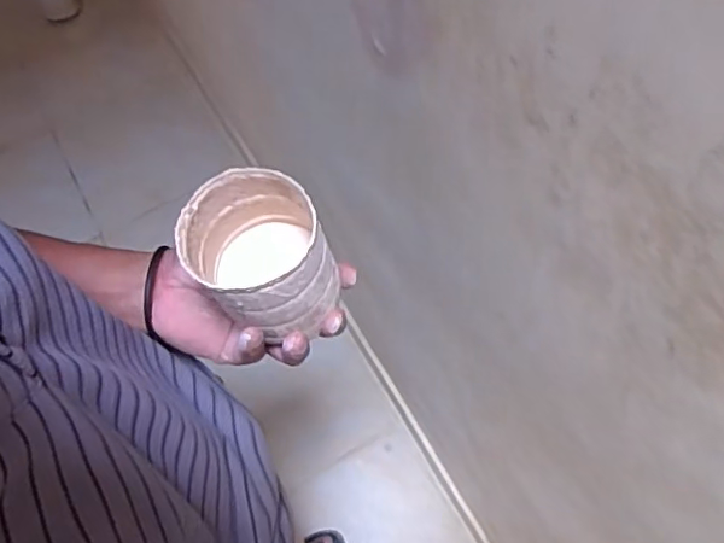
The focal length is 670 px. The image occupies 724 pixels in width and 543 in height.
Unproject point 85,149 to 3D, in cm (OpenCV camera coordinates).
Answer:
(-79.1, -35.0, 189.6)

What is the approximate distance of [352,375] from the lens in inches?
58.76

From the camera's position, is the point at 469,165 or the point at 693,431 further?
the point at 469,165

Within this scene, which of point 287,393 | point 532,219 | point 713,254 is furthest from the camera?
point 287,393

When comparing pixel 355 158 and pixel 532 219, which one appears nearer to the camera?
pixel 532 219

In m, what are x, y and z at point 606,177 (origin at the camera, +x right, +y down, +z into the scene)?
(0.149, -0.057, 0.414)

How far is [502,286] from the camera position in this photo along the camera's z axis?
0.63 metres

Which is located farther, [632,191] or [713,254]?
[632,191]

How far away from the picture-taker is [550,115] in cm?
43.1

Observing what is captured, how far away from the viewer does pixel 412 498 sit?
1.39 m

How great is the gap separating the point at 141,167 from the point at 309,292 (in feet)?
5.22

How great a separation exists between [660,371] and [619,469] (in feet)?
0.61

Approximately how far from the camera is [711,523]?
0.50 meters

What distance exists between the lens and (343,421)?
1467 millimetres

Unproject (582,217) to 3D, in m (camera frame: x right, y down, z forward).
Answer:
(0.150, -0.037, 0.461)

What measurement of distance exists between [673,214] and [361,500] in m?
1.15

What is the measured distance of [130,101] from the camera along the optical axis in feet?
6.30

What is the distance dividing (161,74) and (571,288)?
1690 mm

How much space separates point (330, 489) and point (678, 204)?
1177 millimetres

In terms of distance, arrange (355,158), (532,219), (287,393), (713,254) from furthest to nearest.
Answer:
(287,393), (355,158), (532,219), (713,254)

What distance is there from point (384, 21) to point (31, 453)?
0.45 m

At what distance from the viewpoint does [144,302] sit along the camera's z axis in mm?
487

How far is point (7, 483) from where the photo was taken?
0.764 ft
